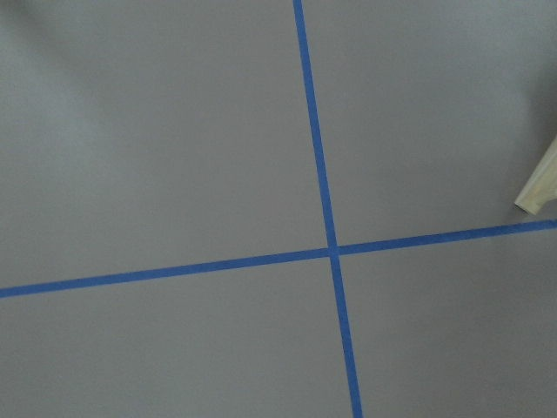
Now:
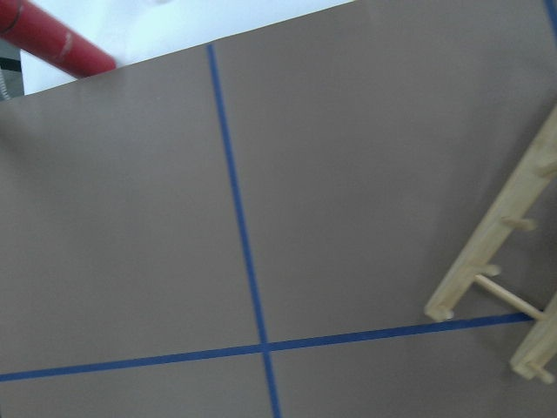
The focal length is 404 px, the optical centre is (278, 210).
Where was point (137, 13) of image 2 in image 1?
out of view
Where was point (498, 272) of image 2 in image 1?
out of view
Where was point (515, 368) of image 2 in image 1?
out of view
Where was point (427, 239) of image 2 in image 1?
[513, 137]
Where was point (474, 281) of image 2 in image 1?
out of view
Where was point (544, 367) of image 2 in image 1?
out of view
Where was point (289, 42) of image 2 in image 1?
out of view
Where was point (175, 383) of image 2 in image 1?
[224, 294]
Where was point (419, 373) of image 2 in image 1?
[503, 275]
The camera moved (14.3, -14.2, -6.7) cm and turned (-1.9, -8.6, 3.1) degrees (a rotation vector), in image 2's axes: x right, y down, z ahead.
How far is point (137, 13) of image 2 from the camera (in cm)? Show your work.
Match in image 1: out of view, so can't triangulate
Depth by eye: about 68.0 cm
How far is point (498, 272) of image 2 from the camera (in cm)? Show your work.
Match in image 1: out of view, so can't triangulate
Depth by eye: about 43.7 cm
